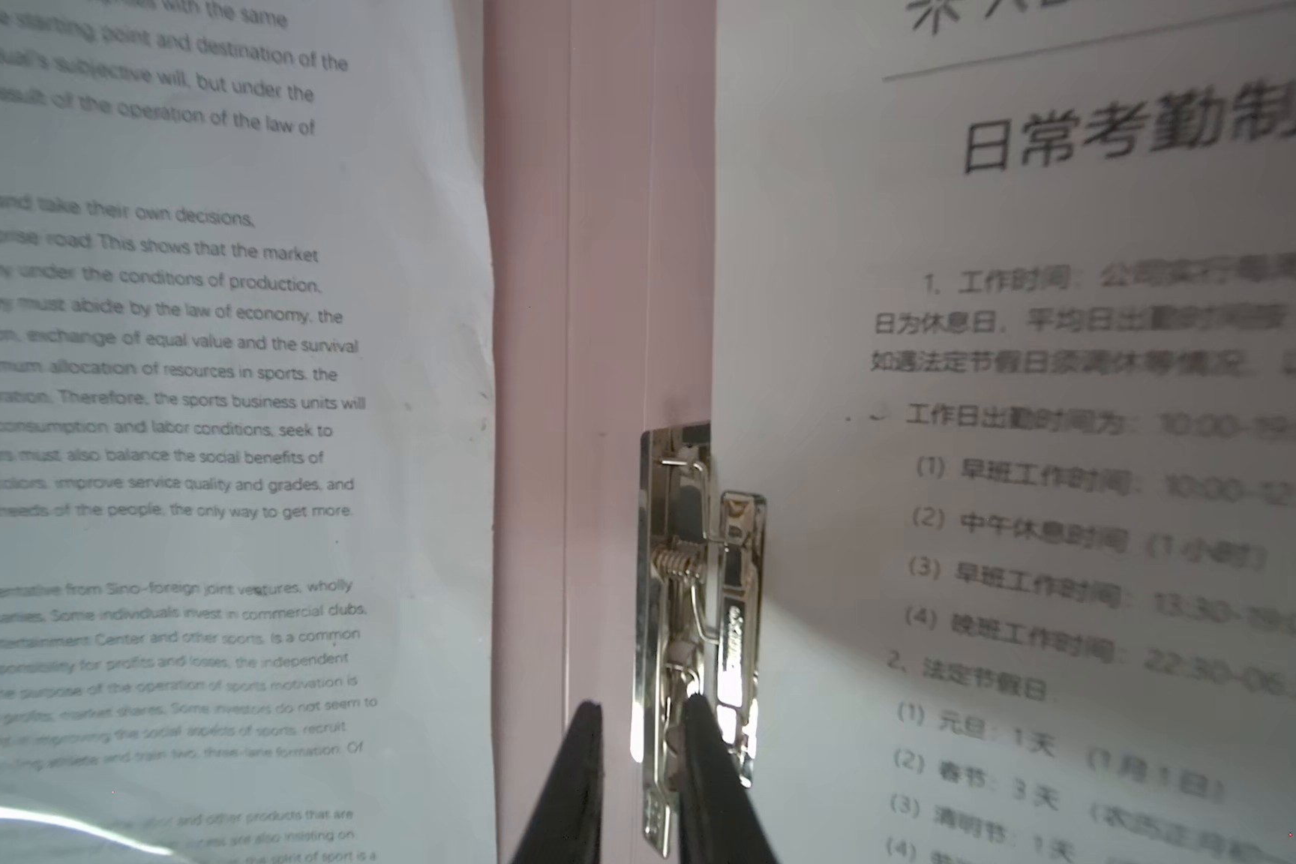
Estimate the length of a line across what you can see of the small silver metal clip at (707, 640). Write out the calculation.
Actual span ~ 3.0 cm
Edges: (636, 638), (758, 642)
Span in the image = sqrt((758 - 636)**2 + (642 - 638)**2) = 122 px
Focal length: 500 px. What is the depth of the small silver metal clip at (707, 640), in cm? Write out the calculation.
Depth = focal length * actual span / span in the image = 500 * 3.0 / 122 = 12.3 cm
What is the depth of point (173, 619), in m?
0.136
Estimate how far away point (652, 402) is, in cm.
12.8
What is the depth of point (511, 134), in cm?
13.5
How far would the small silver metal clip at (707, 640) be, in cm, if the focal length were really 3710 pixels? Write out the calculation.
Depth = focal length * actual span / span in the image = 3710 * 3.0 / 122 = 91.2 cm
